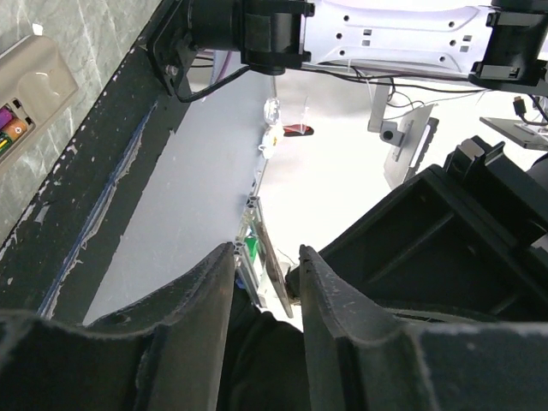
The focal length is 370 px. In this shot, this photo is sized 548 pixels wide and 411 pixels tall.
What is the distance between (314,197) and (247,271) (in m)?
0.370

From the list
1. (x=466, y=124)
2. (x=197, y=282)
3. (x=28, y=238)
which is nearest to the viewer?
(x=197, y=282)

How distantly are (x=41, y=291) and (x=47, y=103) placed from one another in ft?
0.491

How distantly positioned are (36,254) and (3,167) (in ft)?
0.285

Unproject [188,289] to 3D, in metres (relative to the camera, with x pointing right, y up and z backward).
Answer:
(-0.022, -0.022, -0.095)

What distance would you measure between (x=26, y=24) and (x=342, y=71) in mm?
621

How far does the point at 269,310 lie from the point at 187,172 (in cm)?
74.9

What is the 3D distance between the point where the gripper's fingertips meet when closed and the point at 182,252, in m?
0.422

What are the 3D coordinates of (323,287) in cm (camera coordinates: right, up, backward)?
(1.3, -2.1, -9.6)

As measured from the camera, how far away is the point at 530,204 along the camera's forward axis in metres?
0.135

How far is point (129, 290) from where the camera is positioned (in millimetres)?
418

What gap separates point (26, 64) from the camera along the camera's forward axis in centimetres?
23.1

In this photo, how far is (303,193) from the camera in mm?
1150

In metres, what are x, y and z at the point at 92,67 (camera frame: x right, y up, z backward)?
(-0.152, 0.116, -0.312)

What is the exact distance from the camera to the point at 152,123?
408mm

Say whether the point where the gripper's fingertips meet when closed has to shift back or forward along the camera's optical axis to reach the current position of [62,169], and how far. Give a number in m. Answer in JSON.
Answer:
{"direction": "forward", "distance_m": 0.148}

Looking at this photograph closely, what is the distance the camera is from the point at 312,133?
1044 millimetres

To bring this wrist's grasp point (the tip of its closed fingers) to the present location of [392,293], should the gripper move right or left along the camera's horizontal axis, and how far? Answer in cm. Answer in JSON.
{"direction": "right", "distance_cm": 5.5}

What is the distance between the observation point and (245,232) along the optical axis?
85.8 cm

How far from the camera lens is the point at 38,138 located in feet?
0.893

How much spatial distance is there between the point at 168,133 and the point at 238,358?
2.576ft

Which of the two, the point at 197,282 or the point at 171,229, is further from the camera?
the point at 171,229

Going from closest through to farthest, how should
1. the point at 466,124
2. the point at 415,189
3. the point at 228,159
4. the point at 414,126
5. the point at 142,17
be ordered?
the point at 415,189 → the point at 142,17 → the point at 228,159 → the point at 414,126 → the point at 466,124

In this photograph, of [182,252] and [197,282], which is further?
[182,252]

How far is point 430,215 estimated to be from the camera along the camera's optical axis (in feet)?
0.536

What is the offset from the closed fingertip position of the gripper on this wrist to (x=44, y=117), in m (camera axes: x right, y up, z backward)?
(-0.150, 0.077, -0.098)

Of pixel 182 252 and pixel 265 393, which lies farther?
pixel 265 393
